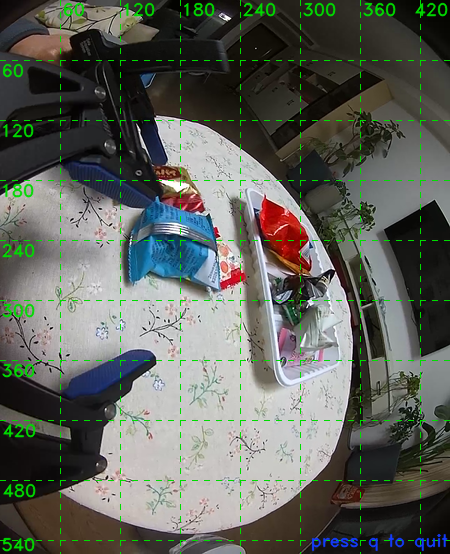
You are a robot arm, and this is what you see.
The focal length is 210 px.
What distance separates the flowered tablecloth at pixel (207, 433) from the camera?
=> 148 millimetres
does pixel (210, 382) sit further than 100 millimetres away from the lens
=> yes
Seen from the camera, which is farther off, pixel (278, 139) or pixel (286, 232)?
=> pixel (278, 139)
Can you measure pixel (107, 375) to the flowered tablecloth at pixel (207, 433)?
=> 122 millimetres
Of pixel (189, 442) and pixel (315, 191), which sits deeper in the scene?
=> pixel (315, 191)
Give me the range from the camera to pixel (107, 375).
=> 80 millimetres
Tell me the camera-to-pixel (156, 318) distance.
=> 166 millimetres
